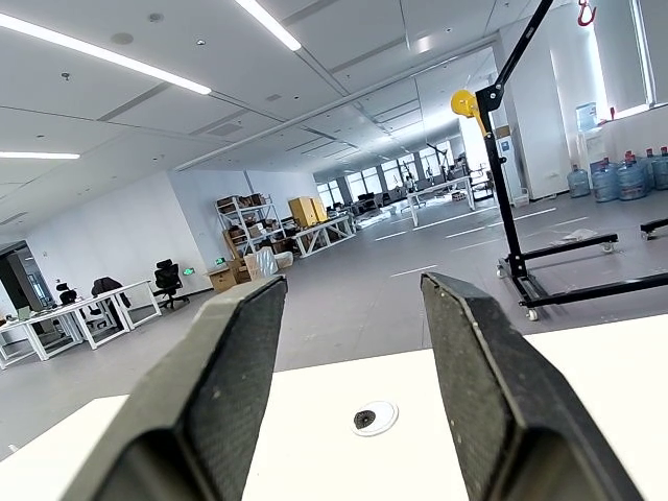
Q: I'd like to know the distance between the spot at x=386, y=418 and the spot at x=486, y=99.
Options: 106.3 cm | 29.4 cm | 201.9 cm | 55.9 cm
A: 201.9 cm
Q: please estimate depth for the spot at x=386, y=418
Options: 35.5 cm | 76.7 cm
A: 35.5 cm
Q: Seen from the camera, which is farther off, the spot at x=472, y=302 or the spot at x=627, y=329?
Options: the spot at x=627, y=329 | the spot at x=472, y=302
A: the spot at x=627, y=329
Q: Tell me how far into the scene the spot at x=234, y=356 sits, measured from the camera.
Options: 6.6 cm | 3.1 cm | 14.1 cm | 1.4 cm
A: 6.6 cm
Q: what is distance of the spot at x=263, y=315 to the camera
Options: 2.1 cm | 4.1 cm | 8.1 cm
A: 8.1 cm
